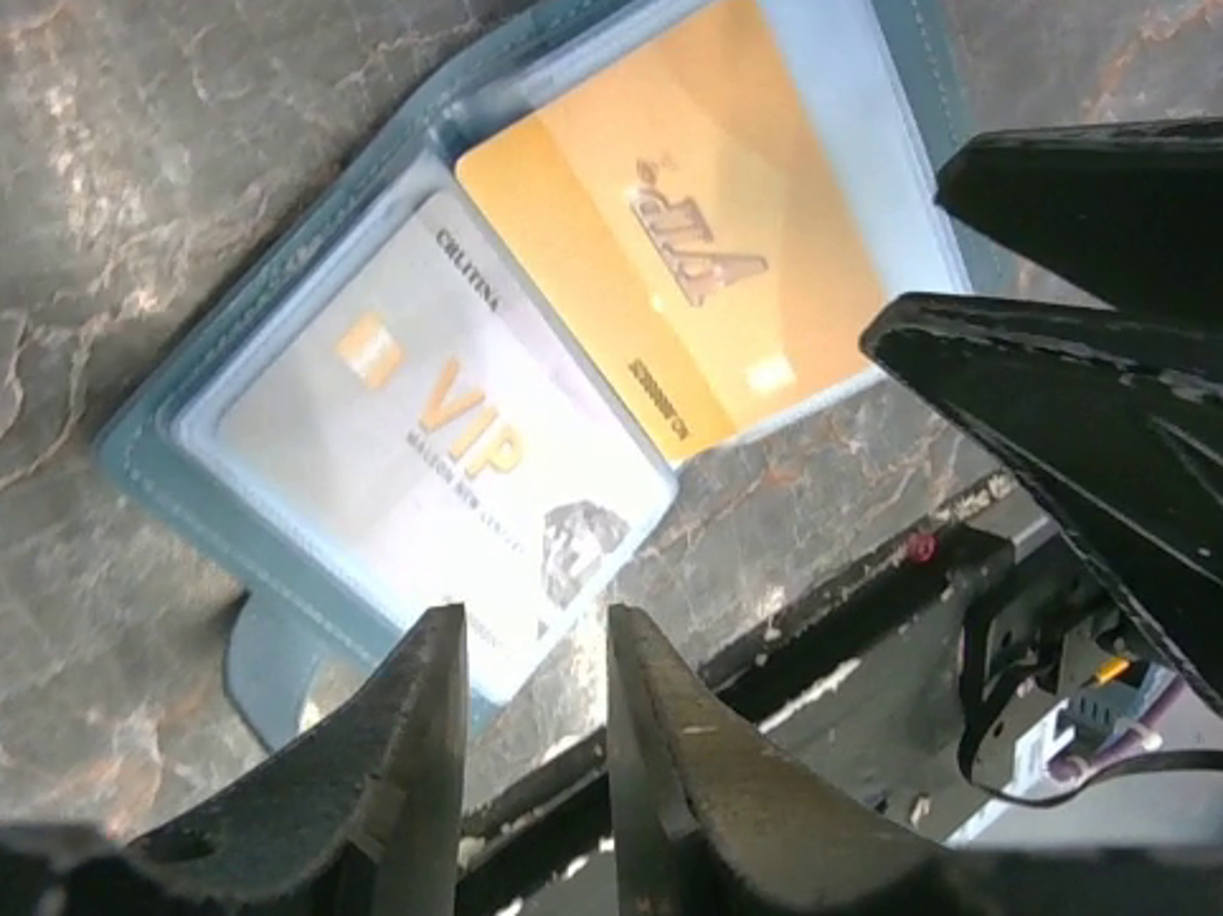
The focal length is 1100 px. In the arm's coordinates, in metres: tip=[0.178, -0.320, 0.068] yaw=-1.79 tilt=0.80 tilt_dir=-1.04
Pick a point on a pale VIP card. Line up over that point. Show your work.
Pale VIP card: at (432, 442)
Spot straight below the gripper: (354, 517)
Offset right in the image ≈ 0.015 m
Offset up in the image ≈ 0.011 m
Image right, in the arm's axes = (cos(yaw), sin(yaw)) = (cos(-1.79), sin(-1.79)) = (-0.217, -0.976)
Image up, in the arm's axes = (-sin(yaw), cos(yaw)) = (0.976, -0.217)
Move = offset right * image right + offset up * image up = 0.015 * (-0.217, -0.976) + 0.011 * (0.976, -0.217) = (0.007, -0.017) m
Goal = tip + move = (0.178, -0.320) + (0.007, -0.017) = (0.185, -0.337) m
Length of the move = sqrt(0.007^2 + (-0.017)^2) = 0.018 m
Lined up before the move (within 0.02 m)? 0.018 < 0.02, so yes
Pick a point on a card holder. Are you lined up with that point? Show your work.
Card holder: at (379, 369)
Spot straight below the gripper: (354, 517)
Offset right in the image ≈ 0.006 m
Offset up in the image ≈ 0.025 m
Image right, in the arm's axes = (cos(yaw), sin(yaw)) = (cos(-1.79), sin(-1.79)) = (-0.217, -0.976)
Image up, in the arm's axes = (-sin(yaw), cos(yaw)) = (0.976, -0.217)
Move = offset right * image right + offset up * image up = 0.006 * (-0.217, -0.976) + 0.025 * (0.976, -0.217) = (0.023, -0.011) m
Goal = tip + move = (0.178, -0.320) + (0.023, -0.011) = (0.201, -0.331) m
Length of the move = sqrt(0.023^2 + (-0.011)^2) = 0.025 m
Lined up (within 0.02 m)? 0.025 >= 0.02, so no
